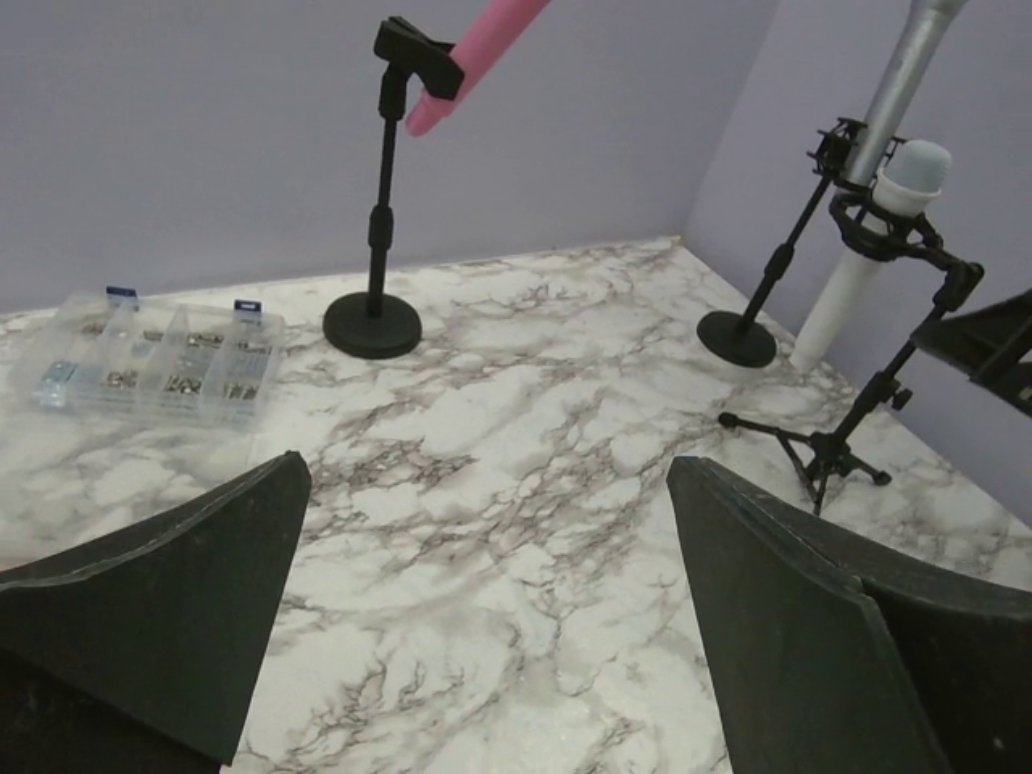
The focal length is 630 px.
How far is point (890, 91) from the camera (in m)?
0.60
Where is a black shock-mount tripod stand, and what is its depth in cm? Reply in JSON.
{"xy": [832, 455], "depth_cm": 63.6}
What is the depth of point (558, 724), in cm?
44.1
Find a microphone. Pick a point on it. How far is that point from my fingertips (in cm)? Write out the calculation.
Where the fingertips would meet: pixel (493, 474), depth ≈ 14.9 cm
Microphone: pixel (500, 33), depth ≈ 49.4 cm
Ahead = object depth - fingertip depth = 49.4 - 14.9 = 34.5 cm
Right of the fingertips ≈ -0.9 cm
Down from the fingertips ≈ -30.4 cm
Distance = √(ahead² + right² + down²) = √(34.5² + (-0.9)² + (-30.4)²) = 46.0 cm
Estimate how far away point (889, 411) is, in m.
0.83
